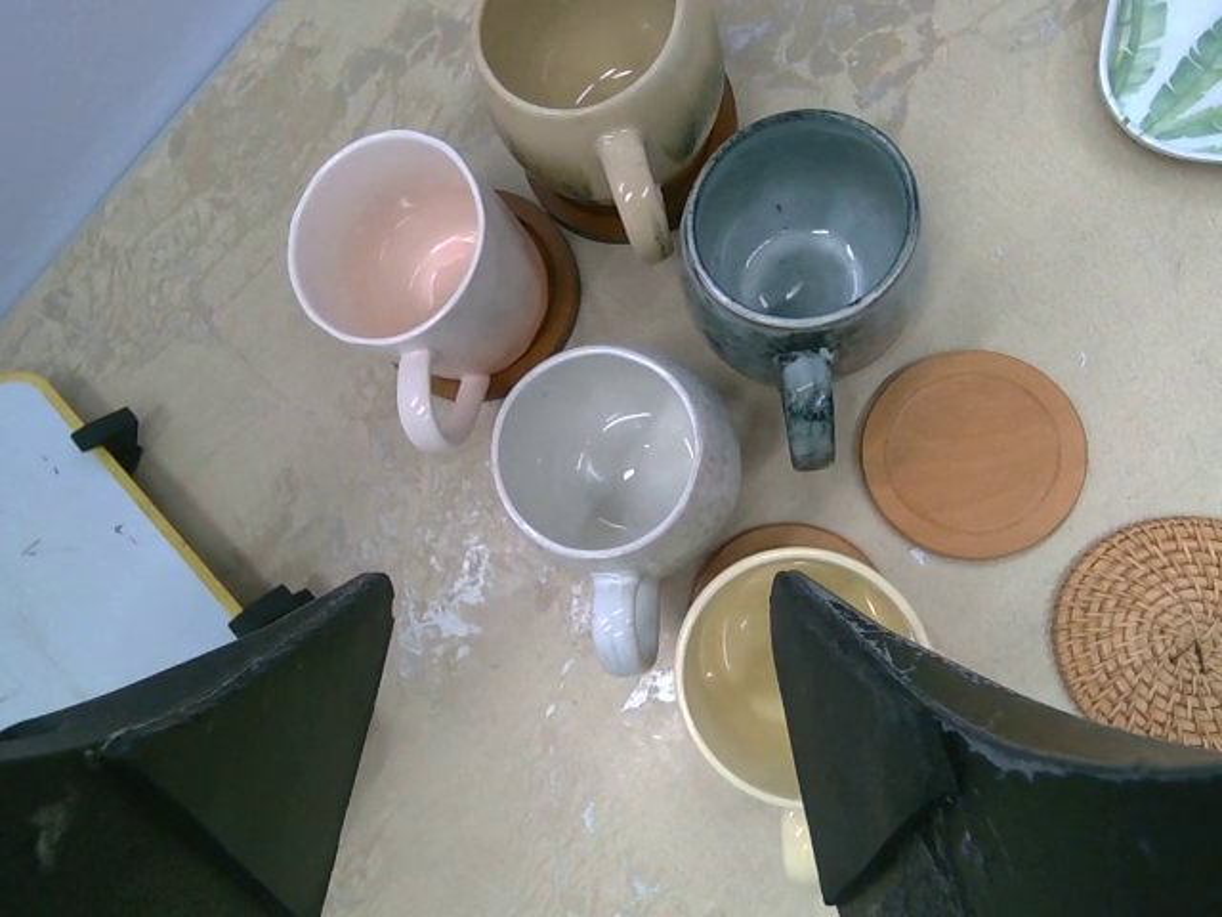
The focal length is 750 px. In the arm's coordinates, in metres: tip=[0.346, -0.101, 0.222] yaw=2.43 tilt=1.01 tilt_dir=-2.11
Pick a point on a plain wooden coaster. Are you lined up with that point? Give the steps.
Plain wooden coaster: at (974, 440)
Where the gripper would land, going straight down: (715, 585)
Gap right in the image ~ 0.113 m
Gap up in the image ~ 0.060 m
Image right, in the arm's axes = (cos(yaw), sin(yaw)) = (cos(2.43), sin(2.43)) = (-0.757, 0.653)
Image up, in the arm's axes = (-sin(yaw), cos(yaw)) = (-0.653, -0.757)
Move = gap right * image right + gap up * image up = 0.113 * (-0.757, 0.653) + 0.060 * (-0.653, -0.757) = (-0.125, 0.028) m
New position = tip + move = (0.346, -0.101) + (-0.125, 0.028) = (0.221, -0.073) m
Distance to move = sqrt((-0.125)**2 + 0.028**2) = 0.128 m
Lined up (within 0.02 m)? 0.128 >= 0.02, so no
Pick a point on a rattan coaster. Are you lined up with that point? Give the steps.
Rattan coaster: at (1138, 602)
Where the gripper would land, going straight down: (715, 585)
Gap right in the image ~ 0.170 m
Gap up in the image ~ -0.008 m
Image right, in the arm's axes = (cos(yaw), sin(yaw)) = (cos(2.43), sin(2.43)) = (-0.757, 0.653)
Image up, in the arm's axes = (-sin(yaw), cos(yaw)) = (-0.653, -0.757)
Move = gap right * image right + gap up * image up = 0.170 * (-0.757, 0.653) + (-0.008) * (-0.653, -0.757) = (-0.123, 0.117) m
New position = tip + move = (0.346, -0.101) + (-0.123, 0.117) = (0.223, 0.016) m
Distance to move = sqrt((-0.123)**2 + 0.117**2) = 0.170 m
Lined up (within 0.02 m)? 0.170 >= 0.02, so no
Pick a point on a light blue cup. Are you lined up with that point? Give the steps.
Light blue cup: at (799, 230)
Where the gripper would land, going straight down: (715, 585)
Gap right in the image ~ 0.044 m
Gap up in the image ~ 0.157 m
Image right, in the arm's axes = (cos(yaw), sin(yaw)) = (cos(2.43), sin(2.43)) = (-0.757, 0.653)
Image up, in the arm's axes = (-sin(yaw), cos(yaw)) = (-0.653, -0.757)
Move = gap right * image right + gap up * image up = 0.044 * (-0.757, 0.653) + 0.157 * (-0.653, -0.757) = (-0.136, -0.090) m
New position = tip + move = (0.346, -0.101) + (-0.136, -0.090) = (0.210, -0.191) m
Distance to move = sqrt((-0.136)**2 + (-0.090)**2) = 0.163 m
Lined up (within 0.02 m)? 0.163 >= 0.02, so no
